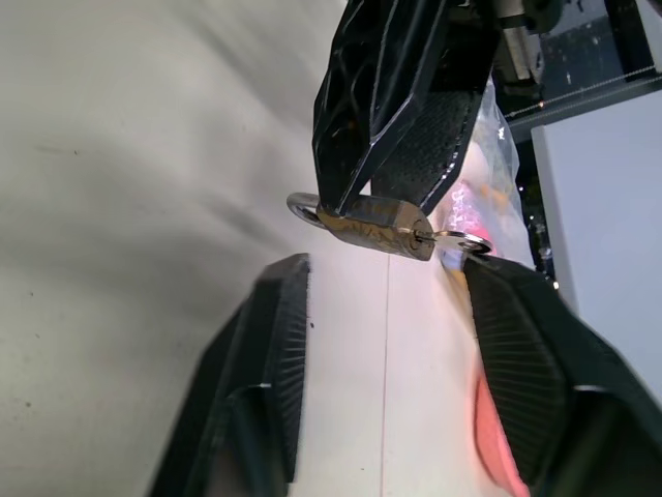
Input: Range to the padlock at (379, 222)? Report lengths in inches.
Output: 3.7 in, roughly.
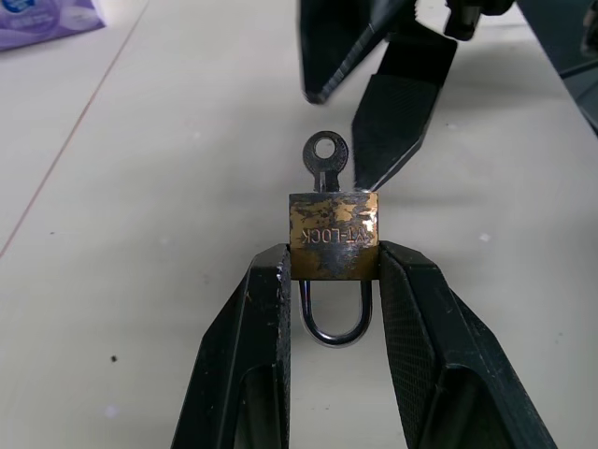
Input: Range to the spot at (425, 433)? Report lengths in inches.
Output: 2.6 in, roughly.
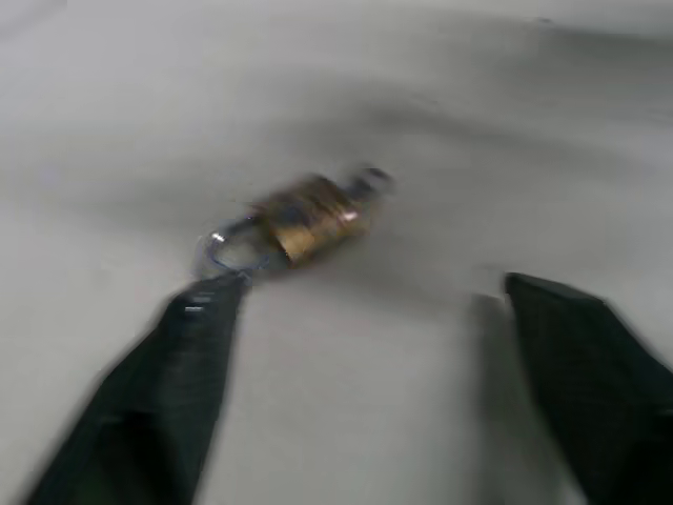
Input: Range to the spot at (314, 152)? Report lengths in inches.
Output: 5.3 in, roughly.
